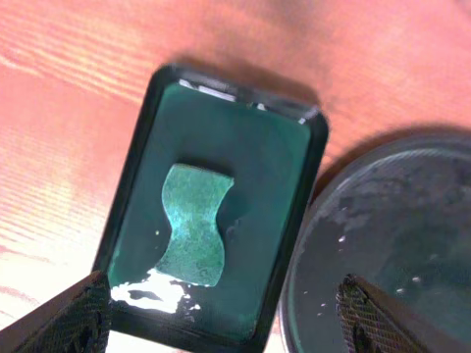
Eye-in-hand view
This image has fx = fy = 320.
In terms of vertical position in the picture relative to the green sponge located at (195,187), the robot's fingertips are further down.
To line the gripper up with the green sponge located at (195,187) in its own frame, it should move 2.9 cm left and 8.0 cm down.
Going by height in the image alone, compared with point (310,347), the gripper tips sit higher.
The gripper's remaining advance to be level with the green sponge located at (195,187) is 21.5 cm.
